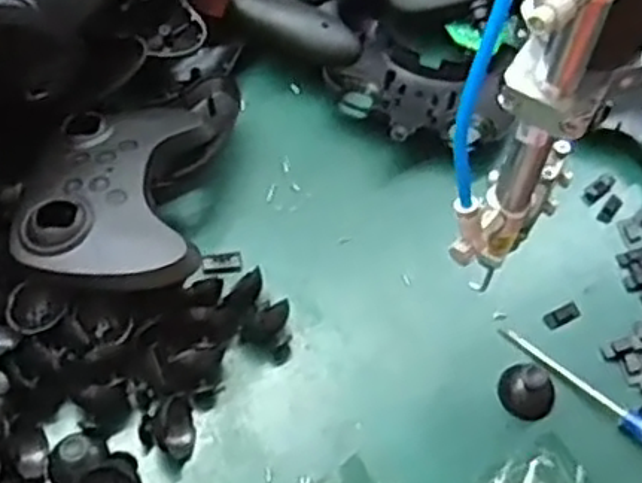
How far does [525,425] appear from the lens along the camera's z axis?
16.77 inches

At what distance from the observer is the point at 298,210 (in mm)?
484

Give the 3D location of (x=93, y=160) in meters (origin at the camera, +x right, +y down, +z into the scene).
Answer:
(-0.114, -0.041, 0.444)

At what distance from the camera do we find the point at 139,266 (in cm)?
41.3

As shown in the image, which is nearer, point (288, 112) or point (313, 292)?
point (313, 292)

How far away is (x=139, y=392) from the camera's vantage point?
41.4 cm

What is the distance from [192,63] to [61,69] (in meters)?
0.098

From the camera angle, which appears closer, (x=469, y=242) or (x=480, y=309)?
(x=469, y=242)

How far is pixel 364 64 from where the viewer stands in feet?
1.786

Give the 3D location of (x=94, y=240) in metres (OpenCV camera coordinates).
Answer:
(-0.105, -0.001, 0.414)

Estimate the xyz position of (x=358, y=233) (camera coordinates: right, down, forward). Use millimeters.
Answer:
(20, -5, 478)

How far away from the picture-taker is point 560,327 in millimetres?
455

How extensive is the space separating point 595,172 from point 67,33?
0.303 meters

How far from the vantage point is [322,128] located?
1.695ft

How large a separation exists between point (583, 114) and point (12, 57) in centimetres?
30.2

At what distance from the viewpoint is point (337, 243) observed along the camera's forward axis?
475 mm

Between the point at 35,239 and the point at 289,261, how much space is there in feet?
0.421

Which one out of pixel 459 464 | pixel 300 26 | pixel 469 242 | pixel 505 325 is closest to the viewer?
pixel 469 242

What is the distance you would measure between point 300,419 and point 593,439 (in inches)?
5.40

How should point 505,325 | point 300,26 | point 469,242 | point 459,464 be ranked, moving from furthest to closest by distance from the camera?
point 300,26, point 505,325, point 459,464, point 469,242

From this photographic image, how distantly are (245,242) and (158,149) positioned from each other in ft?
0.218

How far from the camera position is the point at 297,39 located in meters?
0.518
